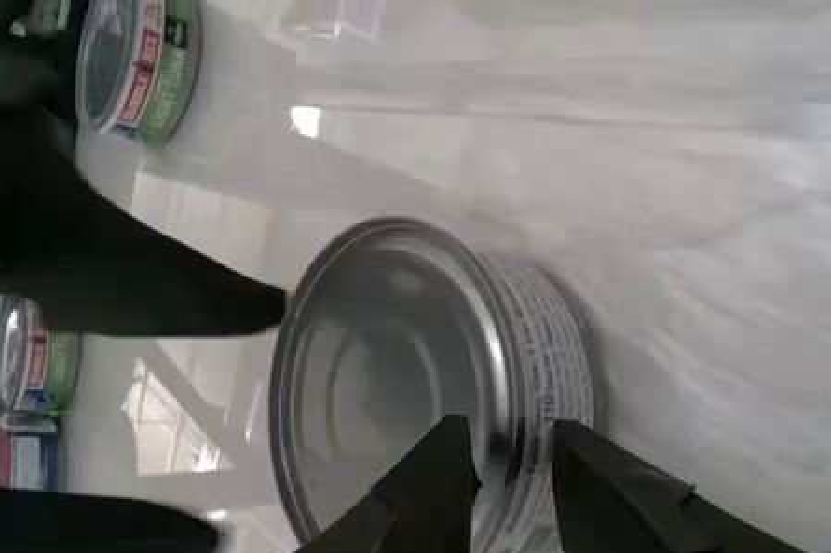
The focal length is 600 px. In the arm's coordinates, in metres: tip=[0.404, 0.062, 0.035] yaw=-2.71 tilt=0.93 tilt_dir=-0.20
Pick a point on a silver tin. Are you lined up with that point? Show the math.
Silver tin: pixel (431, 334)
Where the gripper would land if lowered vertically: (517, 440)
Offset right in the image ~ -0.019 m
Offset up in the image ~ 0.021 m
Image right, in the arm's axes = (cos(yaw), sin(yaw)) = (cos(-2.71), sin(-2.71)) = (-0.908, -0.418)
Image up, in the arm's axes = (-sin(yaw), cos(yaw)) = (0.418, -0.908)
Move = offset right * image right + offset up * image up = -0.019 * (-0.908, -0.418) + 0.021 * (0.418, -0.908) = (0.026, -0.011) m
New position = tip + move = (0.404, 0.062) + (0.026, -0.011) = (0.430, 0.051) m
Distance to move = sqrt(0.026**2 + (-0.011)**2) = 0.028 m
Lined up (within 0.02 m)? 0.028 >= 0.02, so no
